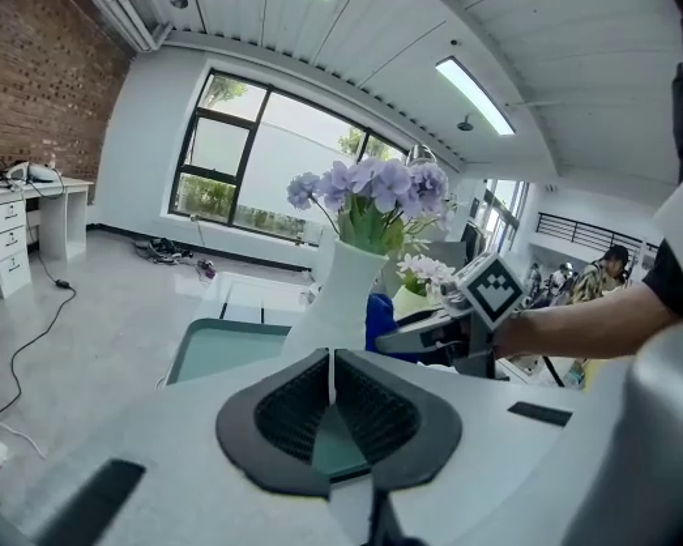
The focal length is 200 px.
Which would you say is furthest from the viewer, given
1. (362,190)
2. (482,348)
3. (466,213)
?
(466,213)

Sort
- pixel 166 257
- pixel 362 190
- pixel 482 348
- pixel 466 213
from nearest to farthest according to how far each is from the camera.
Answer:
pixel 362 190 → pixel 482 348 → pixel 166 257 → pixel 466 213

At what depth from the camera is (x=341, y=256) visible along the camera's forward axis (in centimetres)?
19.7

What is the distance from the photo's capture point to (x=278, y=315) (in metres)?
0.408

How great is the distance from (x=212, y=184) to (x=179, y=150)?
2.179 feet

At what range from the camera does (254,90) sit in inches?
77.29

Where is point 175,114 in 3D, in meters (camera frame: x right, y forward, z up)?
(-2.049, 1.504, 1.928)

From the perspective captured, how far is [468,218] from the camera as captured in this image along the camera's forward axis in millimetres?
3859

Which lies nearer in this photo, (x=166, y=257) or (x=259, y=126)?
(x=166, y=257)

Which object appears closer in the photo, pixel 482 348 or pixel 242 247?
pixel 482 348

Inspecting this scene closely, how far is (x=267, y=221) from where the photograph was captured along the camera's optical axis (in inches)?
108.96

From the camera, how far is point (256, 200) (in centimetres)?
259.3

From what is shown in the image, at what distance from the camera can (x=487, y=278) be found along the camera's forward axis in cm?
19.0

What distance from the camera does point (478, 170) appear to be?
10.256 feet

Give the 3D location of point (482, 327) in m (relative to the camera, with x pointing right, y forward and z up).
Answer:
(0.159, 0.197, -0.064)

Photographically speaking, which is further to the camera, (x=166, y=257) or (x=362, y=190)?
(x=166, y=257)

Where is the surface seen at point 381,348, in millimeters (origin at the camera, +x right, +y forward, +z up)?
(52, 247, -97)

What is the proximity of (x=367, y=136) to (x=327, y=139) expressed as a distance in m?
0.715

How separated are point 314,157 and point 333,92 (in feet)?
3.270

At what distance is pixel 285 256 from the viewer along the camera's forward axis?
9.132 feet

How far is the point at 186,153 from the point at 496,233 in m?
7.485

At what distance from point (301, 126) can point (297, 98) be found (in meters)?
0.429

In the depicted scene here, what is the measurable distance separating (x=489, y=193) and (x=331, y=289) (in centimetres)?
621.8
